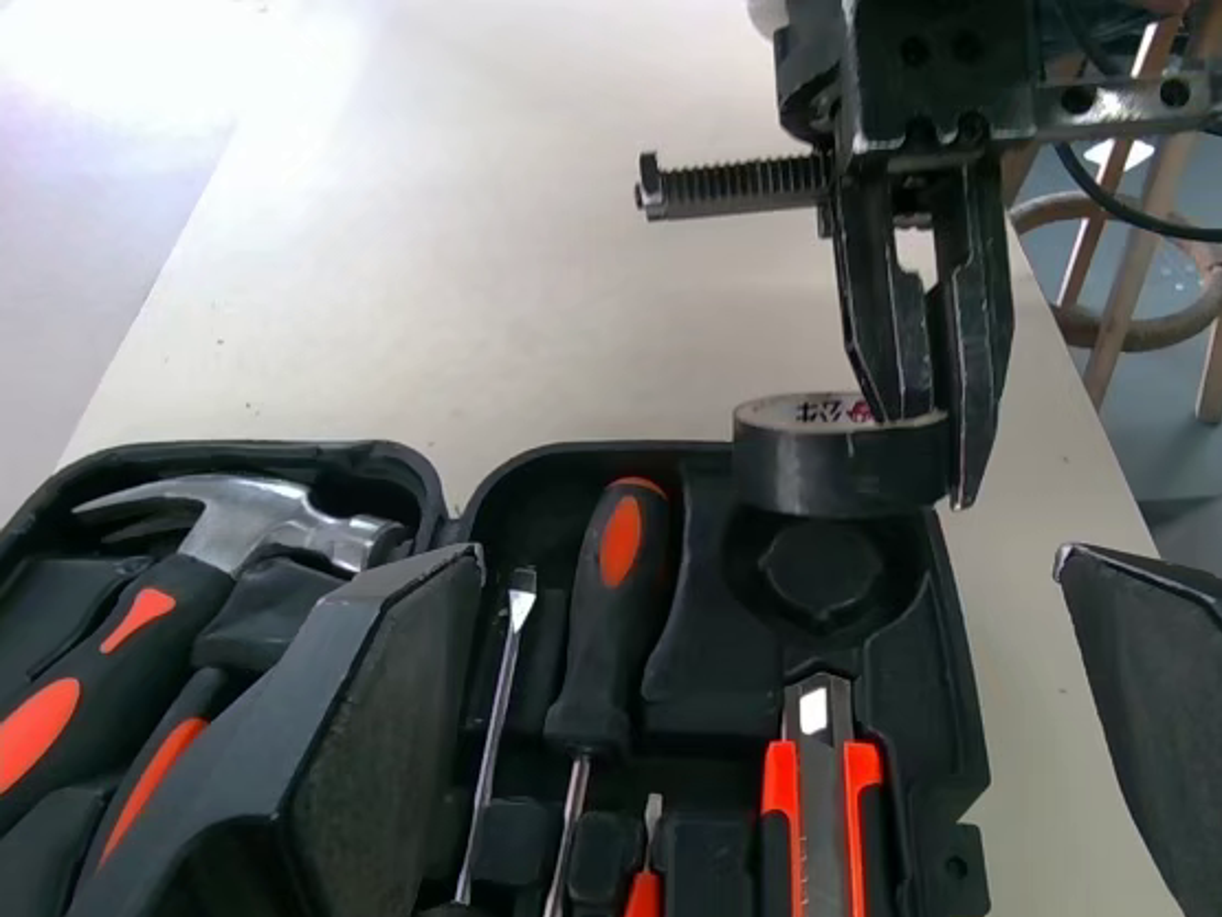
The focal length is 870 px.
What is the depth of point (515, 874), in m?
0.192
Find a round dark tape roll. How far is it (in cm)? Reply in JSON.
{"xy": [814, 456], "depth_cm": 18.6}
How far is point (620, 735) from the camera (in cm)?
21.1
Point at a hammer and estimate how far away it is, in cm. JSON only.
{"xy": [75, 726], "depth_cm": 21.3}
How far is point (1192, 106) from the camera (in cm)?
16.8
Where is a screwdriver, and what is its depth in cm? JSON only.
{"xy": [618, 588], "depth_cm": 23.3}
